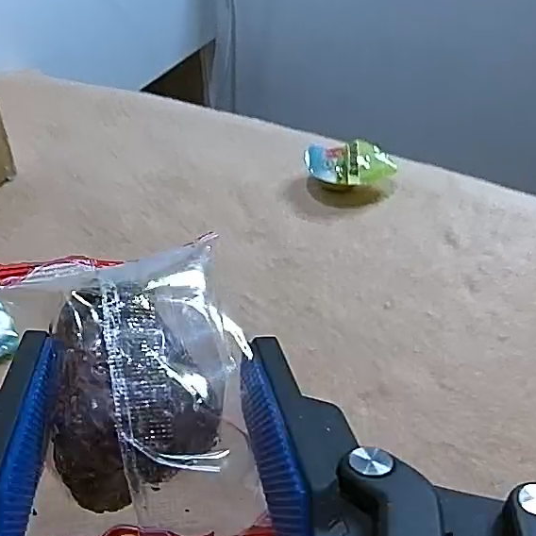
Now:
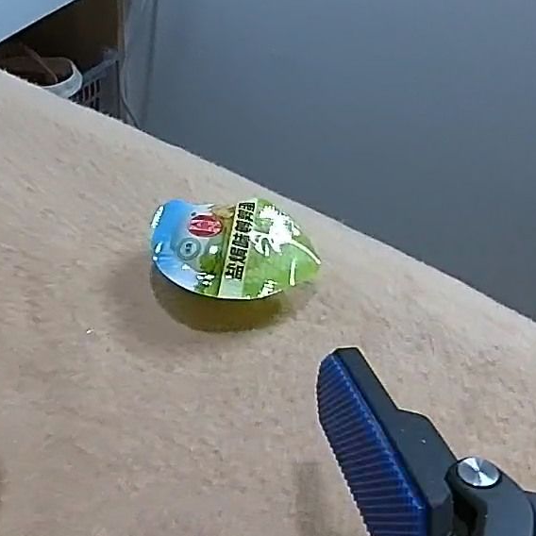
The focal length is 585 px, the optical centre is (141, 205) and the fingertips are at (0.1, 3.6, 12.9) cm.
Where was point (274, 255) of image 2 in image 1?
[371, 165]
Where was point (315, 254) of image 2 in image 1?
[395, 165]
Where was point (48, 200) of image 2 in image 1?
[234, 159]
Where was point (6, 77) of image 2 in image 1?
[173, 102]
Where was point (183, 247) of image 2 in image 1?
[325, 164]
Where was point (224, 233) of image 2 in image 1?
[345, 156]
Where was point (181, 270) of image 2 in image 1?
[327, 174]
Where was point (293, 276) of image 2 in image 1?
[383, 176]
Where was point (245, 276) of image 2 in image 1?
[359, 174]
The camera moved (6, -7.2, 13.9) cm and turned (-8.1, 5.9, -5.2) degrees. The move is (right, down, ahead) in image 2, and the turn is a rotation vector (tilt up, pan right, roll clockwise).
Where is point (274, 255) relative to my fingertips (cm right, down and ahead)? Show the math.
Match in image 1: (371, 165)
Lens distortion: large, but it mostly cancels out here
Corrected for the turn = (371, 165) rotated by (8.1, -5.9, 5.2) degrees = (313, 102)
Disparity in y = 102 - 255 = -153 px
Pixels from centre = 102 - 205 = -103 px
Depth = (focal length · move down - pixels from centre · move ahead) / disparity = (585 · (-7.2) - (-103) · 13.9) / (-153) = (-4212 - (-1431.7)) / (-153) = -2780.3 / (-153) = 18.2 cm
Right of the camera = (x - centre x) · depth / focal length = (274 - 141) · 18.2 / 585 = 4.1 cm
Down from the camera = (y - centre y) · depth / focal length = (255 - 205) · 18.2 / 585 = 1.6 cm
Offset = (right, down, depth) - fingertips = (4.1, 1.6, 18.2) - (0.1, 3.6, 12.9) = (4.0, -2.0, 5.3) cm
Between the fingers? no
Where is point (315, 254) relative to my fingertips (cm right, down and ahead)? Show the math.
Match in image 1: (395, 165)
Lens distortion: large, but it mostly cancels out here
Corrected for the turn = (395, 165) rotated by (8.1, -5.9, 5.2) degrees = (336, 104)
Disparity in y = 104 - 254 = -150 px
Pixels from centre = 104 - 205 = -101 px
Depth = (focal length · move down - pixels from centre · move ahead) / disparity = (585 · (-7.2) - (-101) · 13.9) / (-150) = (-4212 - (-1403.9)) / (-150) = -2808.1 / (-150) = 18.7 cm
Right of the camera ≈ 5.8 cm
Down from the camera ≈ 1.6 cm
Offset = (right, down, depth) - fingertips = (5.8, 1.6, 18.7) - (0.1, 3.6, 12.9) = (5.7, -2.0, 5.8) cm
Between the fingers? no
